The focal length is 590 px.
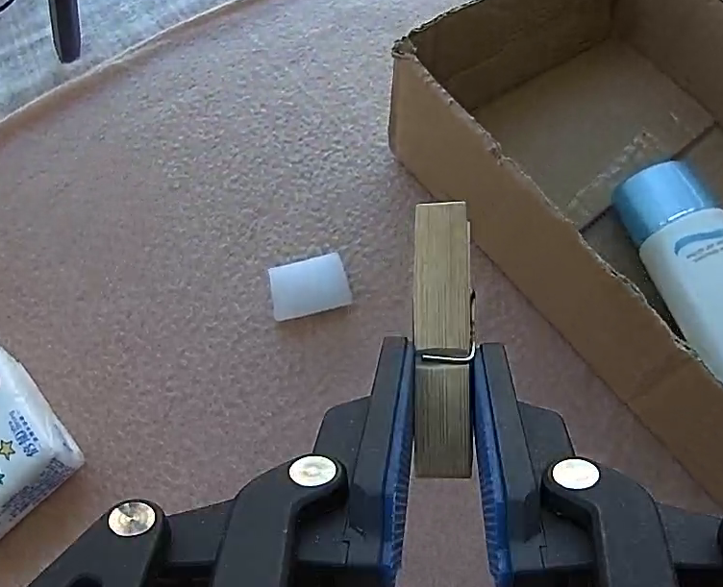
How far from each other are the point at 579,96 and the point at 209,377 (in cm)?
21.8

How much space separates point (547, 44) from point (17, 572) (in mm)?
333

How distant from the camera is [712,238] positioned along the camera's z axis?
0.656 ft

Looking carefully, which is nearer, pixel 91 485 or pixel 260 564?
pixel 260 564

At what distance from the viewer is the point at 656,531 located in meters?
0.07

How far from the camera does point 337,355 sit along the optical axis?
22.1cm

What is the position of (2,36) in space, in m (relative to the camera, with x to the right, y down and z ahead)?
(-0.239, -0.152, 0.306)

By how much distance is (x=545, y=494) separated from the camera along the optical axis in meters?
0.08

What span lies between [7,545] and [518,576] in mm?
205

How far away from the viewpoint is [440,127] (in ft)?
0.67

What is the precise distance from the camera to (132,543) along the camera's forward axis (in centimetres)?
7.2

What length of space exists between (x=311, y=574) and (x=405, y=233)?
0.594ft

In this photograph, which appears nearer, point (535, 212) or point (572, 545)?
point (572, 545)

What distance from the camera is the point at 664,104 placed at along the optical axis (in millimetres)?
269

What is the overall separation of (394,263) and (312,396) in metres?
0.06

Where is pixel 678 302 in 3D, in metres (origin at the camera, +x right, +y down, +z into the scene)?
(0.117, 0.006, 0.200)

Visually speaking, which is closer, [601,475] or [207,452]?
[601,475]

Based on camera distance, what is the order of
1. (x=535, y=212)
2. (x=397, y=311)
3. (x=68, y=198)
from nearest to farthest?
(x=535, y=212), (x=397, y=311), (x=68, y=198)

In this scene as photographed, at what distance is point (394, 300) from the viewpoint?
9.10 inches

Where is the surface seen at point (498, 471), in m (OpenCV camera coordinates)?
(0.020, 0.028, 0.087)

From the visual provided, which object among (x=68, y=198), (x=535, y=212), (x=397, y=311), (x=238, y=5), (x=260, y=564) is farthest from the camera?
(x=238, y=5)

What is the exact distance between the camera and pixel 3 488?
0.558 ft

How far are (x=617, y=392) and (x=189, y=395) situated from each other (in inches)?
6.29
